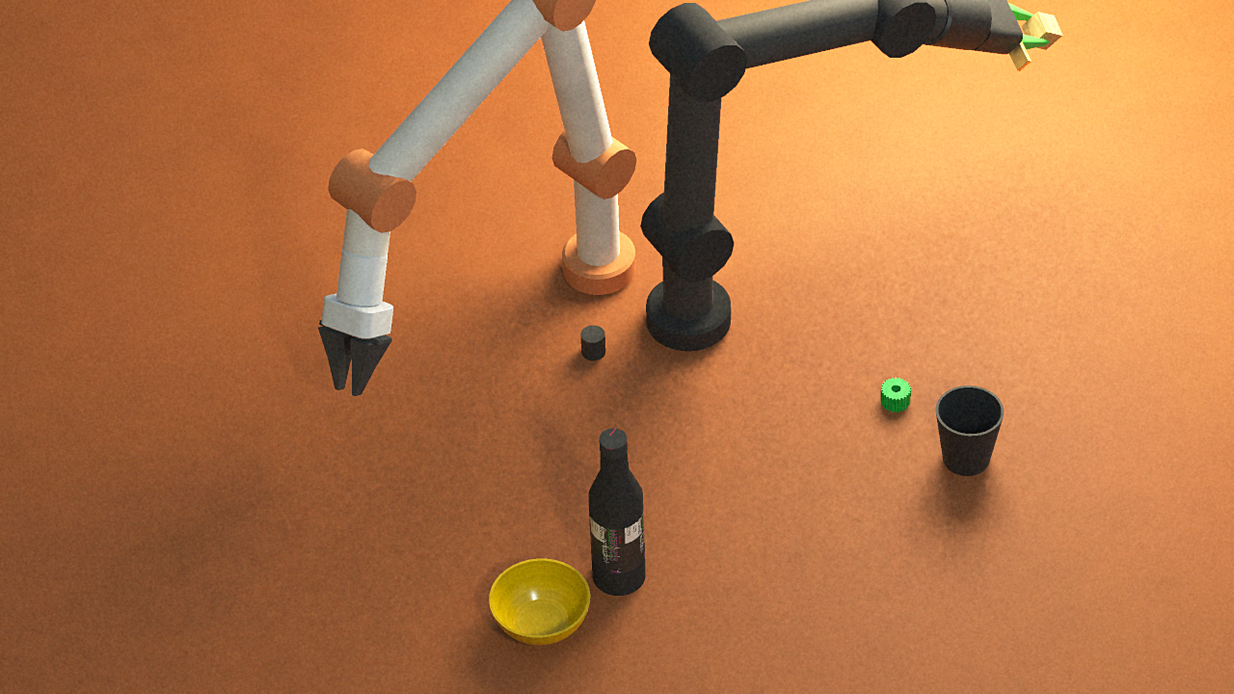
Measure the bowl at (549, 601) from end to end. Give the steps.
Physical size ≈ 11.1 cm
Edges: (489, 601), (589, 601)
Size in the image = 589 − 489 = 100 px
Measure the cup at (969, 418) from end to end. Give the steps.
Physical size ≈ 10.3 cm
Edges: (969, 386), (969, 475)
Size in the image = 475 − 386 = 89 px
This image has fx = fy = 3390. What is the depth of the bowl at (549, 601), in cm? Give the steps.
Depth = focal length × physical size / size in the image = 3390 × 11.1 / 100 = 376.3 cm
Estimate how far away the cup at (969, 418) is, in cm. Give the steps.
Depth = focal length × physical size / size in the image = 3390 × 10.3 / 89 = 392.3 cm
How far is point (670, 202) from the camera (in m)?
3.910
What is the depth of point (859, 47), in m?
4.409
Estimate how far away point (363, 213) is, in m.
3.795
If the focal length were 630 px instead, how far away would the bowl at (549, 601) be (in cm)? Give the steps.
Depth = focal length × physical size / size in the image = 630 × 11.1 / 100 = 69.9 cm
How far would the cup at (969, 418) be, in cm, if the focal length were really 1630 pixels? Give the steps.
Depth = focal length × physical size / size in the image = 1630 × 10.3 / 89 = 188.6 cm
